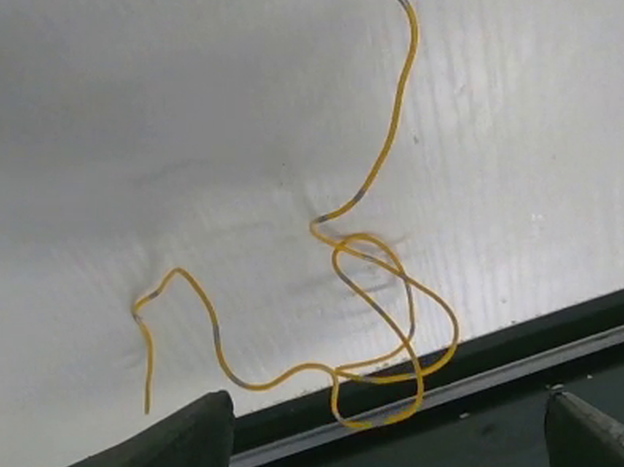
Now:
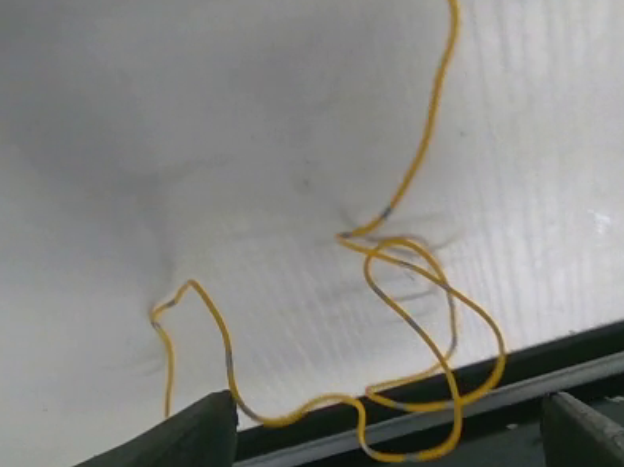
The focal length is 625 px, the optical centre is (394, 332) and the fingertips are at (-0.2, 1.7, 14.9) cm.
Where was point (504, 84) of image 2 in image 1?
[450, 99]
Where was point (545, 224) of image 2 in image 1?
[488, 223]
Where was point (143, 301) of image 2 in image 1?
[125, 294]
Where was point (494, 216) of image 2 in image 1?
[444, 215]
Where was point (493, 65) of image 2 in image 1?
[441, 82]
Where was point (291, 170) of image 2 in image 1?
[268, 170]
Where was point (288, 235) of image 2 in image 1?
[263, 231]
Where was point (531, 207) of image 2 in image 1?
[476, 207]
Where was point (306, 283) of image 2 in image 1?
[279, 277]
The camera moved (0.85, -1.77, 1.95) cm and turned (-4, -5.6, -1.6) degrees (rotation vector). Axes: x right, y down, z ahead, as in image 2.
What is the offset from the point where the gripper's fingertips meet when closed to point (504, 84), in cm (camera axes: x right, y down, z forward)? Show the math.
Same point in image 1: (450, 99)
Lens distortion: small
Without the rotation = (450, 99) rotated by (4, 5.6, 1.6) degrees = (522, 47)
Disparity in y = 47 - 84 = -37 px
Pixels from centre = 47 - 332 = -285 px
Depth = (focal length * move down - pixels from centre * move ahead) / disparity = (625 * (-1.77) - (-285) * 1.95) / (-37) = (-1106.25 - (-555.75)) / (-37) = -550.5 / (-37) = 14.9 cm
Right of the camera = (x - centre x) * depth / focal length = (504 - 394) * 14.9 / 625 = 2.6 cm
Down from the camera = (y - centre y) * depth / focal length = (84 - 332) * 14.9 / 625 = -5.9 cm
Offset = (right, down, depth) - fingertips = (2.6, -5.9, 14.9) - (-0.2, 1.7, 14.9) = (2.8, -7.6, 0.0) cm
Is that point where the fingertips would close? no
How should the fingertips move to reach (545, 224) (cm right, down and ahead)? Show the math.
Same point in image 1: (488, 223)
Lens distortion: small
Without the rotation = (488, 223) rotated by (4, 5.6, 1.6) degrees = (557, 178)
Disparity in y = 178 - 224 = -46 px
Pixels from centre = 178 - 332 = -154 px
Depth = (focal length * move down - pixels from centre * move ahead) / disparity = (625 * (-1.77) - (-154) * 1.95) / (-46) = (-1106.25 - (-300.3)) / (-46) = -805.95 / (-46) = 17.5 cm
Right of the camera = (x - centre x) * depth / focal length = (545 - 394) * 17.5 / 625 = 4.2 cm
Down from the camera = (y - centre y) * depth / focal length = (224 - 332) * 17.5 / 625 = -3.0 cm
Offset = (right, down, depth) - fingertips = (4.2, -3.0, 17.5) - (-0.2, 1.7, 14.9) = (4.4, -4.7, 2.6) cm
Is that point where the fingertips would close? no
